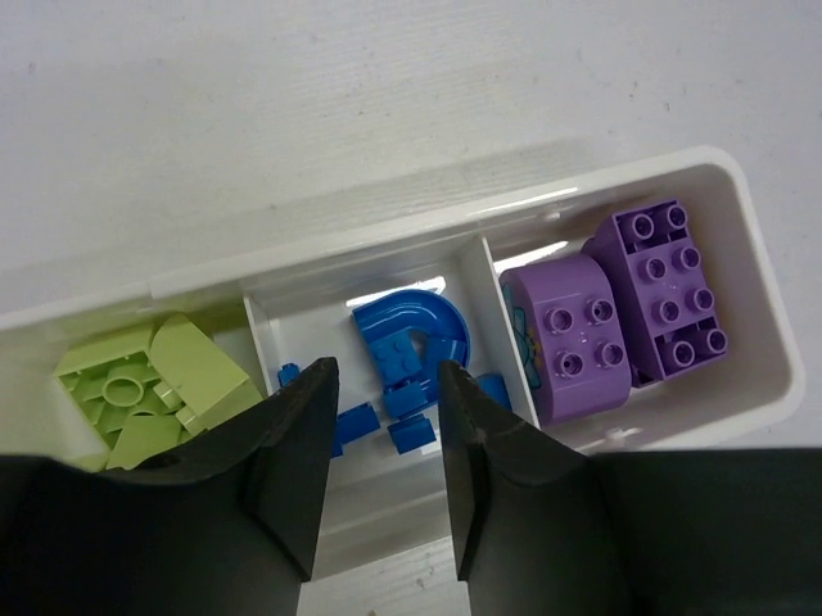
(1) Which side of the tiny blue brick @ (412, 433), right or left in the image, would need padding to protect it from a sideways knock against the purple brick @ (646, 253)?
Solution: right
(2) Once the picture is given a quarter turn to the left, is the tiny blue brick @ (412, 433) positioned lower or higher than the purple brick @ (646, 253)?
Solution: lower
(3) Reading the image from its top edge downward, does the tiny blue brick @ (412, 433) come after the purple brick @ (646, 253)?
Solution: yes
